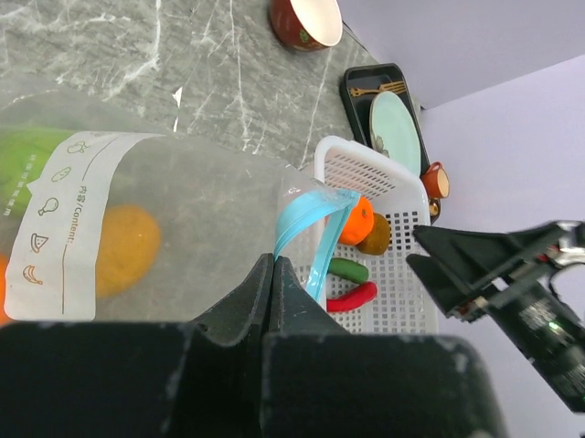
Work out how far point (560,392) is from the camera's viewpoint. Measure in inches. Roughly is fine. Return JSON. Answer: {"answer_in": 12}
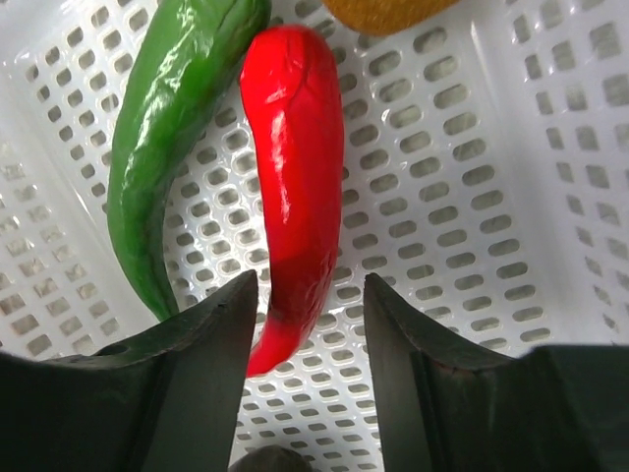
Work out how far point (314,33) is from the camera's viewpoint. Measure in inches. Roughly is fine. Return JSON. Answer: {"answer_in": 4}
